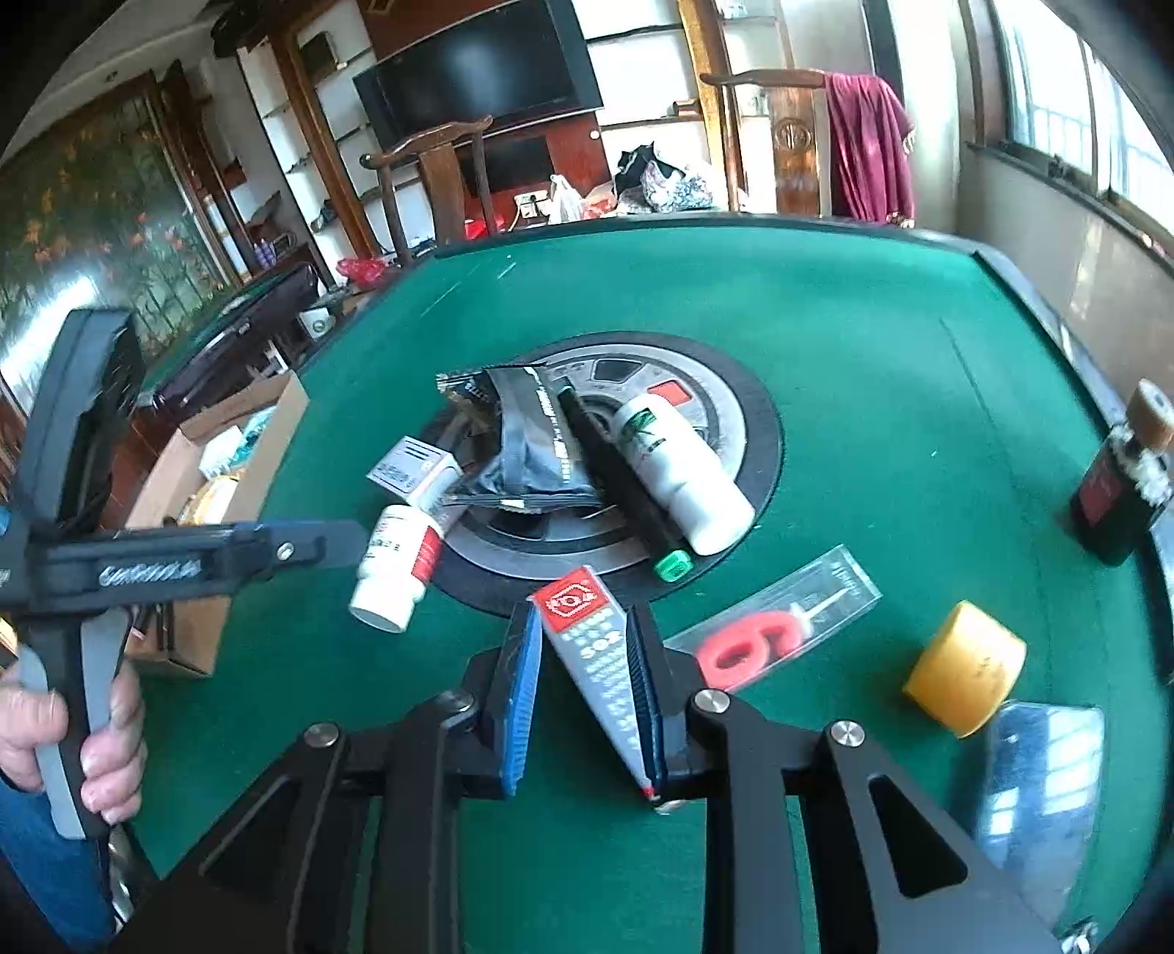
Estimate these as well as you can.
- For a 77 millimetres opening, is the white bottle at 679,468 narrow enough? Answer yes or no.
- yes
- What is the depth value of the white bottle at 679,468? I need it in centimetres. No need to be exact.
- 19 centimetres
